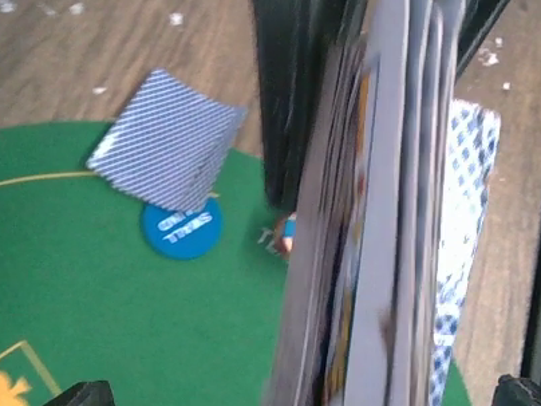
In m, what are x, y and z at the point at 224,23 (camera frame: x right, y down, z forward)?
(-0.034, -0.131, 0.392)

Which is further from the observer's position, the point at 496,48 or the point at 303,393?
the point at 496,48

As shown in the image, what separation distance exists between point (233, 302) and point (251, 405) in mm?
63

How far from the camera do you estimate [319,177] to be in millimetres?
87

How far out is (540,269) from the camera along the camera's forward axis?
38.4 centimetres

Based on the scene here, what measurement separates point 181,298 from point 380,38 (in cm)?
28.1

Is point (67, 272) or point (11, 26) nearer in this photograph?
point (67, 272)

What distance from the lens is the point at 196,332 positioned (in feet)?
1.054

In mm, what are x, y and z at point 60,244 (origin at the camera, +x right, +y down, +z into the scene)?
(-126, 25, 323)

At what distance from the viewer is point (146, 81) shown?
1.195 ft

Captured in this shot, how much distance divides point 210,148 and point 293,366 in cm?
28.2

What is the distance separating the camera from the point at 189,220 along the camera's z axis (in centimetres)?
33.7

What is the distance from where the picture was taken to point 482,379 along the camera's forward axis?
346 mm

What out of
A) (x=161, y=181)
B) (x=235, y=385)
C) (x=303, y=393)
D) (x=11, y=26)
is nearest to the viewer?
(x=303, y=393)

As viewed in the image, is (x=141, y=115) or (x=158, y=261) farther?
(x=141, y=115)

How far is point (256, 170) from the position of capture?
0.359 metres

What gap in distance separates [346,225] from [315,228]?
0.40 inches

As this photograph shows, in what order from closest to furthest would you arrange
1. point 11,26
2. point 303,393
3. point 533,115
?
point 303,393 → point 11,26 → point 533,115

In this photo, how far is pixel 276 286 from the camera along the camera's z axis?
339 mm

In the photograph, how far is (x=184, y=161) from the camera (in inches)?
13.65

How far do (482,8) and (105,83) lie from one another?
0.301 meters

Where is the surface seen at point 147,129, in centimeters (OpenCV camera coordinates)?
(-8.0, -4.8, 35.2)
